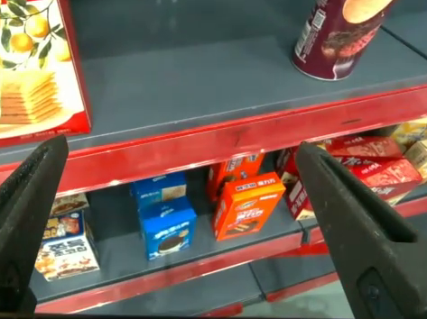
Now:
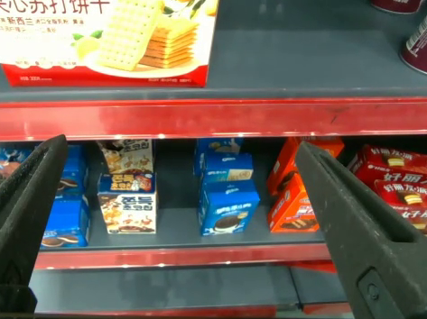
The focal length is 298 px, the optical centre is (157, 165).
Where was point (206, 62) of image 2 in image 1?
[81, 108]
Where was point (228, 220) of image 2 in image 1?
[171, 240]
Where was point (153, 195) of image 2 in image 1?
[83, 235]
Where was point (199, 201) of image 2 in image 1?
[139, 226]
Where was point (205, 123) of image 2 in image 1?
[101, 173]
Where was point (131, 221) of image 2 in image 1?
[68, 265]
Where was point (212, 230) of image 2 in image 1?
[157, 253]
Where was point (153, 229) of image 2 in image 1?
[95, 266]
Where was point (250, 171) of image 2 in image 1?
[183, 186]
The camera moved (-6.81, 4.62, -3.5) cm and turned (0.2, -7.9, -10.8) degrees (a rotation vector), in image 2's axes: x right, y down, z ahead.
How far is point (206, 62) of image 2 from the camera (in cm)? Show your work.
In image 1: (81, 108)
Lens distortion: small
Without the rotation = (81, 108) rotated by (-0.2, 7.9, 10.8) degrees = (135, 101)
Shift in x = 135 - 206 = -71 px
Pixels from centre = 135 - 157 = -22 px
Depth = (focal length × move right - pixels from centre × move ahead) / shift = (298 × (-6.81) - (-22) × (-3.5)) / (-71) = (-2029.38 - 77) / (-71) = -2106.38 / (-71) = 29.7 cm
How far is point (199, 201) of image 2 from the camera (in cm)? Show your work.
In image 1: (139, 226)
Lens distortion: small
Without the rotation = (139, 226) rotated by (-0.2, 7.9, 10.8) degrees = (169, 226)
Shift in x = 169 - 199 = -30 px
Pixels from centre = 169 - 157 = 12 px
Depth = (focal length × move right - pixels from centre × move ahead) / shift = (298 × (-6.81) - 12 × (-3.5)) / (-30) = (-2029.38 - (-42)) / (-30) = -1987.38 / (-30) = 66.2 cm
